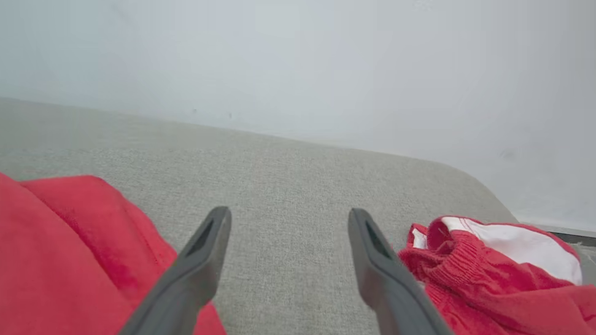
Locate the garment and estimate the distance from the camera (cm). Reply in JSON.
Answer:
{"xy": [24, 270], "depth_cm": 16.4}

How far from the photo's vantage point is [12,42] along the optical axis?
555 millimetres

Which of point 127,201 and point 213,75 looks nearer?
point 127,201

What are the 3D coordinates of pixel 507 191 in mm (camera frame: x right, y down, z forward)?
(521, 61, 755)

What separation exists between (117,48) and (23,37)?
183 mm

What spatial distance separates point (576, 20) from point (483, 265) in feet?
2.018

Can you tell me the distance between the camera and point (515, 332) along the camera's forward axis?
0.179 metres

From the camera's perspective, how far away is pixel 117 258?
0.599 ft

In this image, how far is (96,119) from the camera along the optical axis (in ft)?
1.173

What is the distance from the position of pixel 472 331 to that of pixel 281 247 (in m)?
0.136

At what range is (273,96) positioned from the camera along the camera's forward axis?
2.039 ft

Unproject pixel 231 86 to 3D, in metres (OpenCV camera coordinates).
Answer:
(-0.135, -0.163, 0.609)

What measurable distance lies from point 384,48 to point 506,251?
0.457 metres

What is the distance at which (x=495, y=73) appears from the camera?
592 millimetres

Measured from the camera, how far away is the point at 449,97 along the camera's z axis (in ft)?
2.035

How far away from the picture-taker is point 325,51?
1.879ft

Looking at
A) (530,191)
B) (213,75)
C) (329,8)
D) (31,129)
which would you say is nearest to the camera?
(31,129)

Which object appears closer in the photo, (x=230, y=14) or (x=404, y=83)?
(x=230, y=14)
